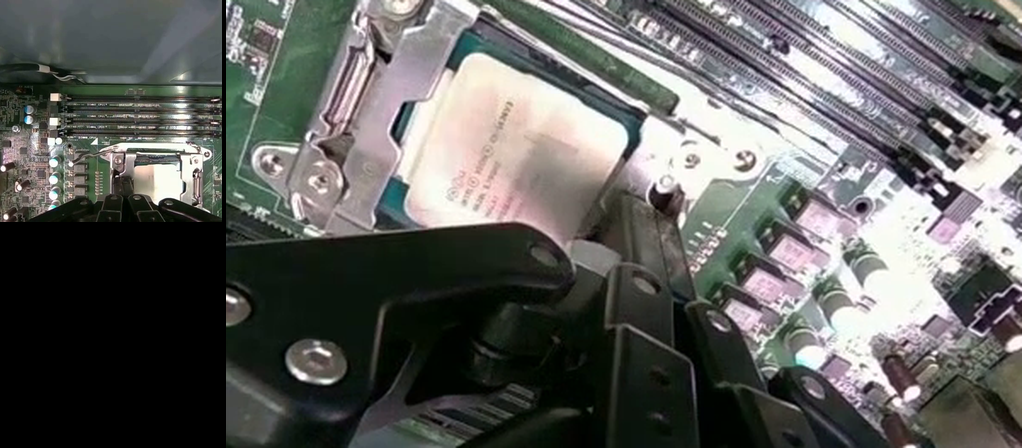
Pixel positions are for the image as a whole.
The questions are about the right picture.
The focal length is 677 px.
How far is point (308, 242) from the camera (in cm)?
8.9
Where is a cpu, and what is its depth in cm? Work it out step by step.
Position in the image: (517, 151)
Edges: (416, 120), (591, 206)
Span in the image = √((591 - 416)² + (206 - 120)²) = 195 px
Physical span ≈ 4.3 cm
Depth = focal length · physical span / span in the image = 677 · 4.3 / 195 = 14.9 cm
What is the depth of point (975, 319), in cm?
16.8
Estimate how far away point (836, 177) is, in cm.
15.9
